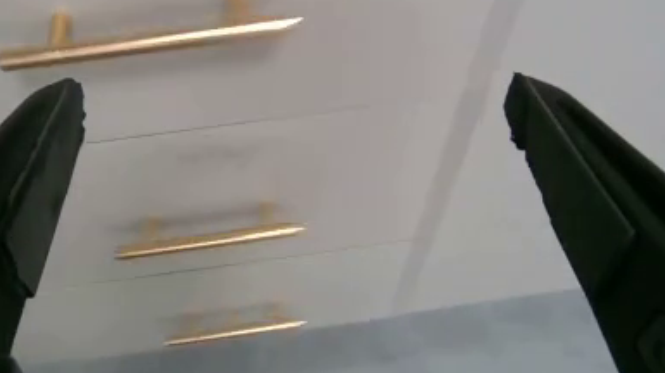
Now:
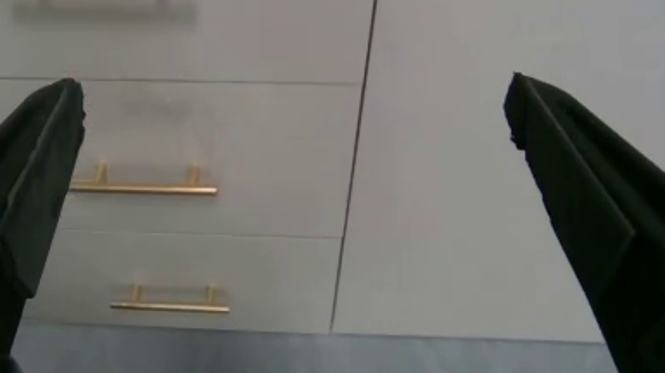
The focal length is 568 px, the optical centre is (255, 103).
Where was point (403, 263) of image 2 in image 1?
[471, 247]
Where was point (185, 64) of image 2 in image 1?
[256, 106]
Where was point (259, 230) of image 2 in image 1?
[327, 247]
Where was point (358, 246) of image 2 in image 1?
[428, 241]
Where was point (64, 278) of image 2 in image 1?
[111, 327]
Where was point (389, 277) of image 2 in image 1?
[455, 261]
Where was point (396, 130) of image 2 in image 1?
[485, 130]
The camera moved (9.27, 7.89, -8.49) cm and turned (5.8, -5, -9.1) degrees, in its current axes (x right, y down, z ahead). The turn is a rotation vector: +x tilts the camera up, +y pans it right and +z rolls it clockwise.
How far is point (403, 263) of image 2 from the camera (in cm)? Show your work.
In image 1: (471, 247)
Lens distortion: small
Corrected for the turn = (471, 247) rotated by (-5.8, 5, 9.1) degrees = (506, 356)
Disparity in x = 506 - 403 = 103 px
Pixels from centre = 506 - 255 = 251 px
Depth = (focal length * move right - pixels from centre * move ahead) / disparity = (568 * 9.27 - 251 * (-8.49)) / 103 = (5265.36 - (-2130.99)) / 103 = 7396.35 / 103 = 71.8 cm
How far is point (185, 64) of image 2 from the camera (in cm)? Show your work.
In image 1: (256, 106)
Lens distortion: small
Corrected for the turn = (256, 106) rotated by (-5.8, 5, 9.1) degrees = (301, 168)
Disparity in x = 301 - 185 = 116 px
Pixels from centre = 301 - 255 = 46 px
Depth = (focal length * move right - pixels from centre * move ahead) / disparity = (568 * 9.27 - 46 * (-8.49)) / 116 = (5265.36 - (-390.54)) / 116 = 5655.9 / 116 = 48.8 cm
